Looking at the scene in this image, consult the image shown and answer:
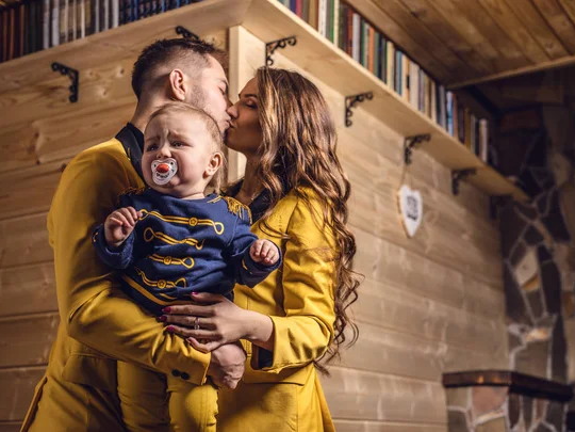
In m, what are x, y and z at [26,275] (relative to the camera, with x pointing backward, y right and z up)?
(-2.92, -0.98, -0.22)

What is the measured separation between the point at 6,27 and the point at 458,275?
9.10 ft

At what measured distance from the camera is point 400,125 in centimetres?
380

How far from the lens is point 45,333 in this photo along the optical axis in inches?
111

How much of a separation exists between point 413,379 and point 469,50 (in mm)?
1666

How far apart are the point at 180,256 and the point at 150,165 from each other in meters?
0.20

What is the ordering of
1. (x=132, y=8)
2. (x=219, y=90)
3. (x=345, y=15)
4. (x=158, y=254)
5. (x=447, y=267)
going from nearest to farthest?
(x=158, y=254) → (x=219, y=90) → (x=132, y=8) → (x=345, y=15) → (x=447, y=267)

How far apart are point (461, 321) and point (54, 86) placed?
8.70 ft

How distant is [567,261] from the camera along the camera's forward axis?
5006 mm

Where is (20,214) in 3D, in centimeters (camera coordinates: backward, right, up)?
(-300, -102, 0)

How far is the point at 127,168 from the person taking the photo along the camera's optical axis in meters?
1.67

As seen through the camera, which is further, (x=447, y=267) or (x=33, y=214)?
(x=447, y=267)

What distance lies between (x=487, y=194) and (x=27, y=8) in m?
3.21

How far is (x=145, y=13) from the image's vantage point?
2714 mm

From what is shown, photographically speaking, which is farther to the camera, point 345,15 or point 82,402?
point 345,15

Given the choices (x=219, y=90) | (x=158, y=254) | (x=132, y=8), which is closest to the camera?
(x=158, y=254)

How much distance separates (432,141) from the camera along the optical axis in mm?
4058

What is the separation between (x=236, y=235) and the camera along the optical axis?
156 centimetres

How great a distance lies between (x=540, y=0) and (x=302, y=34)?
50.0 inches

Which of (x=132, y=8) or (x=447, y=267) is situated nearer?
(x=132, y=8)

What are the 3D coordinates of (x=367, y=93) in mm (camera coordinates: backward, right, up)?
(-3348, 347, 528)

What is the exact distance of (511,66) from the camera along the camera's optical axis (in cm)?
410

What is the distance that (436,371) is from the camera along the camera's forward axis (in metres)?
4.09
